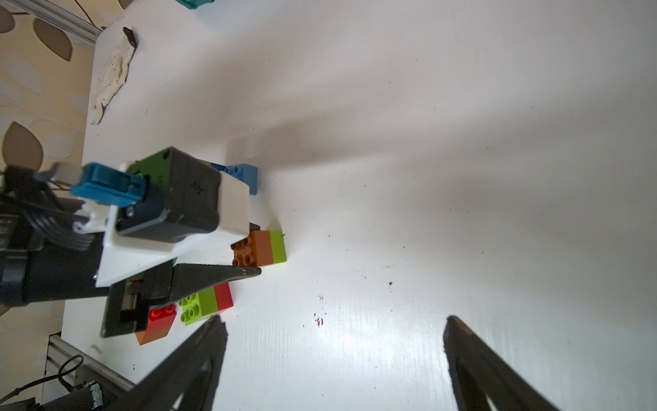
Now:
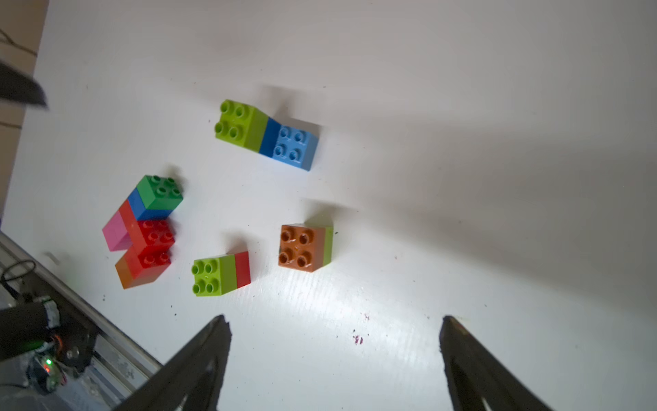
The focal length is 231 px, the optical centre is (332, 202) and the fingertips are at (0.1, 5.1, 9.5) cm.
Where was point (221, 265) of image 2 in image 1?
[200, 293]
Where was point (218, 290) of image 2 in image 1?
[199, 313]
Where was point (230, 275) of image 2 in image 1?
[210, 300]
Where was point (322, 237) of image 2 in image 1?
[266, 237]
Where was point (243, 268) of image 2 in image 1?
[224, 295]
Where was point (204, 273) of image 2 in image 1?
[188, 303]
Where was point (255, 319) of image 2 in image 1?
[242, 337]
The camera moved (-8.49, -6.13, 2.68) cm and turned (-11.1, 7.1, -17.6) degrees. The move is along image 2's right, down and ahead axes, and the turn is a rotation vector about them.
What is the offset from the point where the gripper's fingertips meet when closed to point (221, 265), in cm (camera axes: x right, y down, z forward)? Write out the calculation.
Match in image 1: (200, 293)
Lens distortion: small
Corrected for the turn = (200, 293) rotated by (11.1, -7.1, 17.6) degrees = (149, 201)
Disparity in x = 149 - 221 = -72 px
Pixels from centre = 149 - 332 = -183 px
Depth = (focal length × move right - pixels from centre × move ahead) / disparity = (231 × (-8.49) - (-183) × 2.68) / (-72) = (-1961.19 - (-490.44)) / (-72) = -1470.75 / (-72) = 20.4 cm
Right of the camera ≈ -9.8 cm
Down from the camera ≈ 5.2 cm
From the fingertips = (right, down, depth) - fingertips = (-9.8, 5.2, 20.4) - (0.1, 5.1, 9.5) = (-9.9, 0.1, 10.9) cm
Between the fingers? no
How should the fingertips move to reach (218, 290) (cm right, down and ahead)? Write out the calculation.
Match in image 1: (199, 313)
Lens distortion: small
Corrected for the turn = (199, 313) rotated by (11.1, -7.1, 17.6) degrees = (145, 220)
Disparity in x = 145 - 218 = -73 px
Pixels from centre = 145 - 332 = -187 px
Depth = (focal length × move right - pixels from centre × move ahead) / disparity = (231 × (-8.49) - (-187) × 2.68) / (-73) = (-1961.19 - (-501.16)) / (-73) = -1460.03 / (-73) = 20.0 cm
Right of the camera ≈ -9.9 cm
Down from the camera ≈ 7.2 cm
From the fingertips = (right, down, depth) - fingertips = (-9.9, 7.2, 20.0) - (0.1, 5.1, 9.5) = (-10.0, 2.1, 10.5) cm
Between the fingers? no
